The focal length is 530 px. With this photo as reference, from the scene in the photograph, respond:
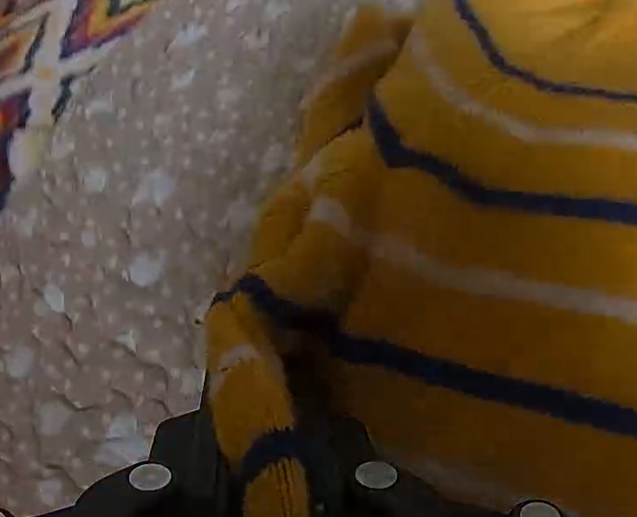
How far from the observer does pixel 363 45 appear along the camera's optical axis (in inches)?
6.92

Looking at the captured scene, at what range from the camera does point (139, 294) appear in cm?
17.5

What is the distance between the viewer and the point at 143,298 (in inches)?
6.87

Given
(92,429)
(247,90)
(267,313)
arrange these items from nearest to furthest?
1. (267,313)
2. (92,429)
3. (247,90)

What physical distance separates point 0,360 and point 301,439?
141 mm

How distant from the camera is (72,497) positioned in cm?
14.4

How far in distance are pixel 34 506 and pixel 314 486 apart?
4.71 inches

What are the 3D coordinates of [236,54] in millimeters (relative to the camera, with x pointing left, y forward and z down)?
(36, 227, -92)

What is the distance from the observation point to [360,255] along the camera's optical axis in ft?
0.446

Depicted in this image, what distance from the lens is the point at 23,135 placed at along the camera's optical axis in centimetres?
23.1

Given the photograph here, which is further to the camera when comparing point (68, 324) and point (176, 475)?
point (68, 324)

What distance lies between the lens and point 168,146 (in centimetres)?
20.5

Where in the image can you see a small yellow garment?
[632,261]

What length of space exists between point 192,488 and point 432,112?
0.117 m

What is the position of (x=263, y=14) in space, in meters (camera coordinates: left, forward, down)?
(0.025, 0.240, -0.119)

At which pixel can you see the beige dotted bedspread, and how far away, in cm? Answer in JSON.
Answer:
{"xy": [119, 192], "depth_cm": 19.7}

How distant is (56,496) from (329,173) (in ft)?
0.434

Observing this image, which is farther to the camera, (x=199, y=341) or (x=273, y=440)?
(x=199, y=341)

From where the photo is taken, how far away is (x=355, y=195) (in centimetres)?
14.1
